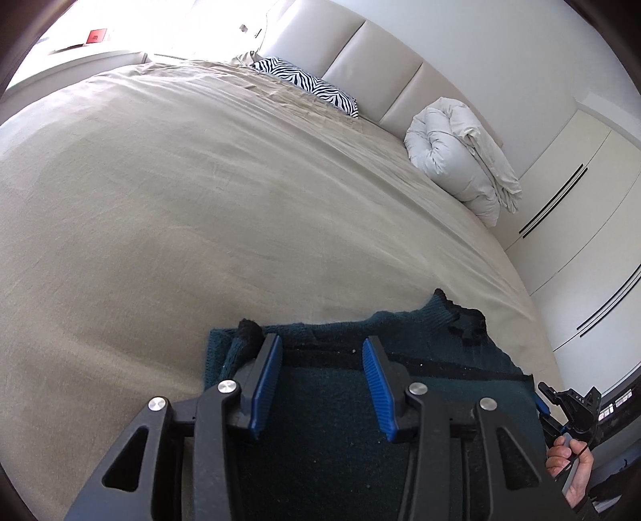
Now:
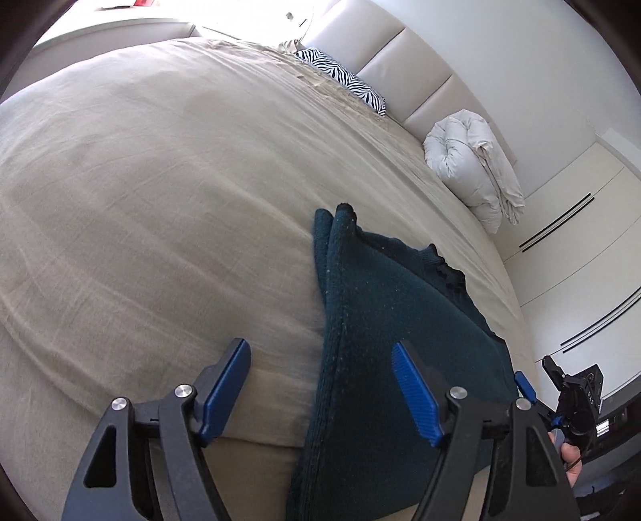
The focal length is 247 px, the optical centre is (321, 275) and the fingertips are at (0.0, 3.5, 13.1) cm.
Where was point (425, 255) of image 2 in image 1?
[431, 314]
